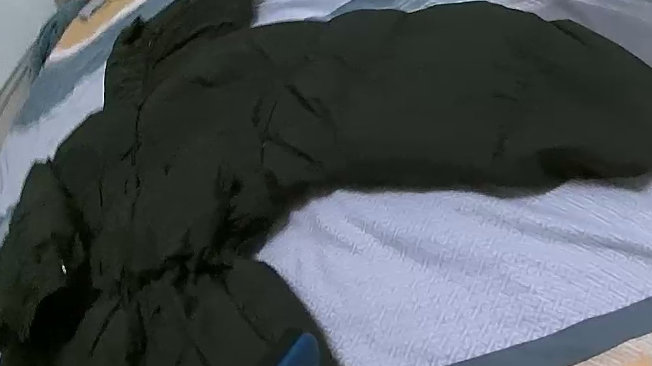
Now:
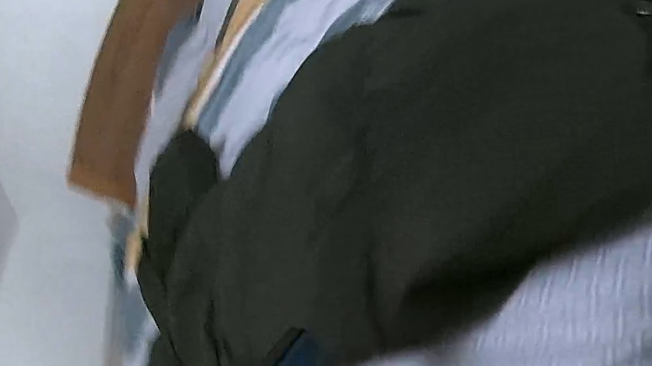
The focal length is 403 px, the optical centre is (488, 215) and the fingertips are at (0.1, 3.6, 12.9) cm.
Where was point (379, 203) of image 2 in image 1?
[525, 109]
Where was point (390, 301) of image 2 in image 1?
[511, 156]
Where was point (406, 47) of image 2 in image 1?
[572, 52]
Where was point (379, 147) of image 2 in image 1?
[535, 84]
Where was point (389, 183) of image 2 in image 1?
[535, 103]
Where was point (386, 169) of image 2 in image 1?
[534, 96]
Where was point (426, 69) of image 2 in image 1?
[574, 68]
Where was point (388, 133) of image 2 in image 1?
[543, 82]
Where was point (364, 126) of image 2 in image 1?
[531, 70]
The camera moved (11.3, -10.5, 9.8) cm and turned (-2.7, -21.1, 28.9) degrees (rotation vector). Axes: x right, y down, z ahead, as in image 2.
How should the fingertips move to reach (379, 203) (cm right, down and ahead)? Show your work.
In image 1: (525, 109)
Lens distortion: small
Corrected for the turn = (525, 109) rotated by (2.7, 21.1, -28.9) degrees = (612, 35)
Shift in x = 612 − 379 = 233 px
Pixels from centre = 612 − 488 = 124 px
Depth = (focal length × move right − pixels from centre × move ahead) / shift = (403 × 11.3 − 124 × 9.8) / 233 = (4553.9 − 1215.2) / 233 = 3338.7 / 233 = 14.3 cm
Right of the camera = (x − centre x) × depth / focal length = (379 − 488) × 14.3 / 403 = -3.9 cm
Down from the camera = (y − centre y) × depth / focal length = (203 − 215) × 14.3 / 403 = -0.4 cm
Offset = (right, down, depth) − fingertips = (-3.9, -0.4, 14.3) − (0.1, 3.6, 12.9) = (-4.0, -4.0, 1.4) cm
If I closed now, would that point be between the fingertips? no
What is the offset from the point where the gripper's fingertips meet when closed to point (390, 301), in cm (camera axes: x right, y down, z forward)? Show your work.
In image 1: (511, 156)
Lens distortion: small
Corrected for the turn = (511, 156) rotated by (2.7, 21.1, -28.9) degrees = (623, 89)
Shift in x = 623 − 390 = 233 px
Pixels from centre = 623 − 488 = 135 px
Depth = (focal length × move right − pixels from centre × move ahead) / shift = (403 × 11.3 − 135 × 9.8) / 233 = (4553.9 − 1323) / 233 = 3230.9 / 233 = 13.9 cm
Right of the camera ≈ -3.5 cm
Down from the camera ≈ 3.1 cm
Offset = (right, down, depth) − fingertips = (-3.5, 3.1, 13.9) − (0.1, 3.6, 12.9) = (-3.6, -0.5, 1.0) cm
If I closed now, would that point be between the fingertips? maybe
